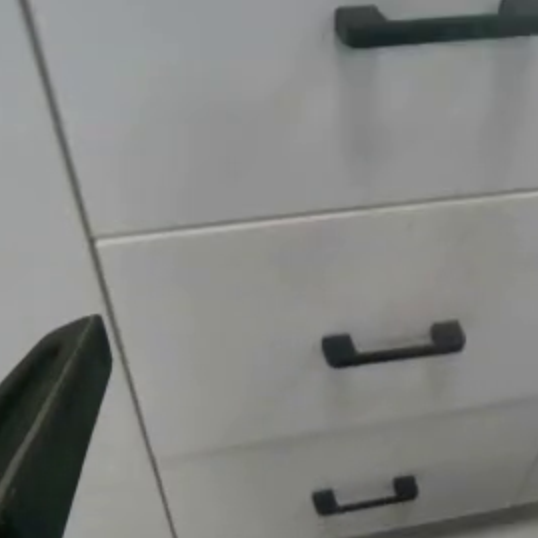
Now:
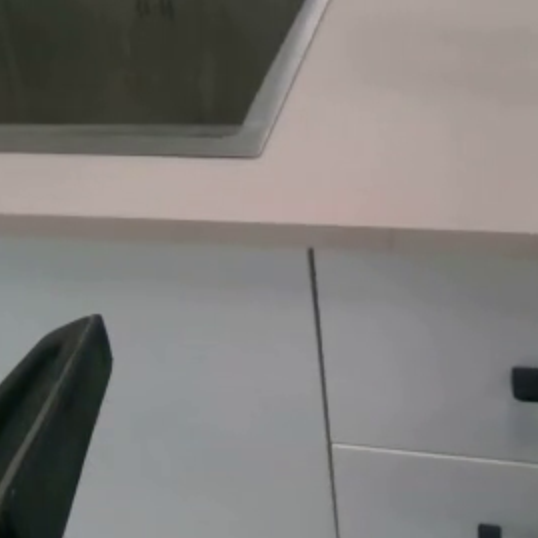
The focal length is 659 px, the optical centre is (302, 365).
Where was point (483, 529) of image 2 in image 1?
[327, 343]
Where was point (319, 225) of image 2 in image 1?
out of view
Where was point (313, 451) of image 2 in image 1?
[64, 251]
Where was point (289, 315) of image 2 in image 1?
out of view
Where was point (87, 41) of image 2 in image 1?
out of view
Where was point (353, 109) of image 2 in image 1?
out of view
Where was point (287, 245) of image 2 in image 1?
out of view
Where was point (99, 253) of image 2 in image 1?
out of view
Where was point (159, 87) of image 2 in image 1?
out of view
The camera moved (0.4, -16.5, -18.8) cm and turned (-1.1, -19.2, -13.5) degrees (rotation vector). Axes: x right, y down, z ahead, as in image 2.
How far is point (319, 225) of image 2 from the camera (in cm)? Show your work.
Match in image 1: out of view, so can't triangulate
Estimated depth ≈ 37.8 cm
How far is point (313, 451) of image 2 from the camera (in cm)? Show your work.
Match in image 1: (64, 251)
Lens distortion: small
Without the rotation = (64, 251) rotated by (1.1, 19.2, 13.5) degrees = (324, 220)
Parallax in y = 220 - 451 = -231 px
Pixels from centre = 220 - 365 = -145 px
Depth = (focal length × move down - pixels from centre × move ahead) / parallax = (659 × (-16.5) - (-145) × (-18.8)) / (-231) = (-10873.5 - 2726) / (-231) = -13599.5 / (-231) = 58.9 cm
